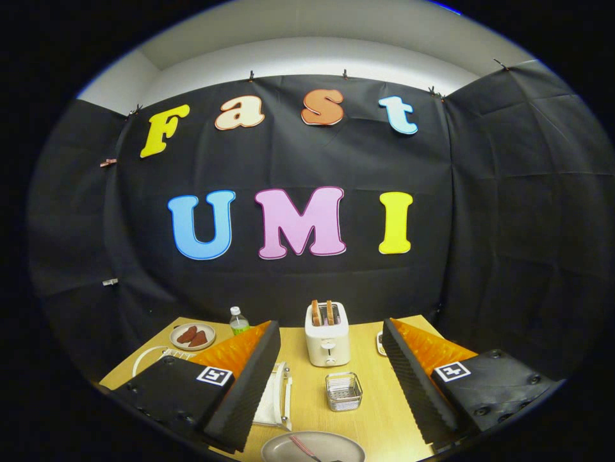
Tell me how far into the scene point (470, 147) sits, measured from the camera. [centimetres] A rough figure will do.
73
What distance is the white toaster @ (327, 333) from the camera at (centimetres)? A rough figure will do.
49
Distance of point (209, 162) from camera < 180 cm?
yes
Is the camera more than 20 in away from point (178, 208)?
yes
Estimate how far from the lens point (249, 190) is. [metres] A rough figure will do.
0.81
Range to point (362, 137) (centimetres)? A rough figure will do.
83
